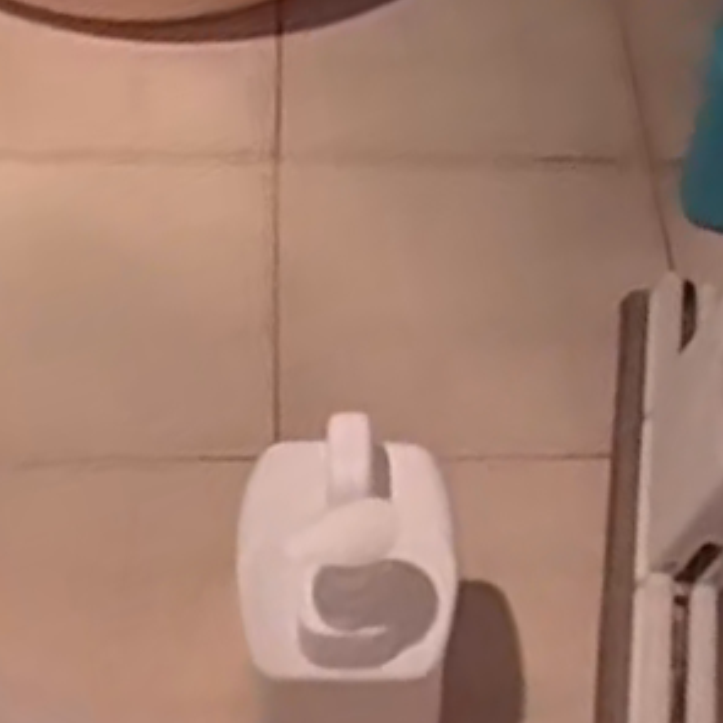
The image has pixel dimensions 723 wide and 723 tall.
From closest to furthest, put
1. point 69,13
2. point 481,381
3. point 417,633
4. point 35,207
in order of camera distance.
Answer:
1. point 417,633
2. point 481,381
3. point 35,207
4. point 69,13

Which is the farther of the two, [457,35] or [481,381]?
[457,35]

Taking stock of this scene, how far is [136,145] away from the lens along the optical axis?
4.098 ft

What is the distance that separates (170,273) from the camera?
1.164 metres

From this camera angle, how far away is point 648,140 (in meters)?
1.285

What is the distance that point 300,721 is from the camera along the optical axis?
0.905 m

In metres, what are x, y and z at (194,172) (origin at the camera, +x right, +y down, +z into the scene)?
(-0.127, -0.144, 1.223)

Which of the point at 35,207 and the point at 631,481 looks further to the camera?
the point at 35,207

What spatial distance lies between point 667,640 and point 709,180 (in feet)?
1.333

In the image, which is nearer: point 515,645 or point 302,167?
point 515,645

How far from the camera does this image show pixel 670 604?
0.900m

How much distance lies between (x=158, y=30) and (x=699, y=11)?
18.18 inches

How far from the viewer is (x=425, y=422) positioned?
106.2 cm

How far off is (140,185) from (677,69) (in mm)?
459

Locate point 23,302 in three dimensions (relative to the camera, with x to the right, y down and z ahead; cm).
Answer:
(-24.2, -4.1, 114.4)

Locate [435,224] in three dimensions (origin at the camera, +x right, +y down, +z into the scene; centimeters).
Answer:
(5.6, -10.3, 117.6)

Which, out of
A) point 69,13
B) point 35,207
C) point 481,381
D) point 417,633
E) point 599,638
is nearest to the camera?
point 417,633

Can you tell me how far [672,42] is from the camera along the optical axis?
52.52 inches

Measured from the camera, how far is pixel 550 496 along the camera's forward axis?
1.019 metres

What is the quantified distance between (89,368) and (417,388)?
23.1cm

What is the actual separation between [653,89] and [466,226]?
0.824ft

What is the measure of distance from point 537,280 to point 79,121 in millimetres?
396

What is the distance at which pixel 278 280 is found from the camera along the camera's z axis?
115.0 centimetres
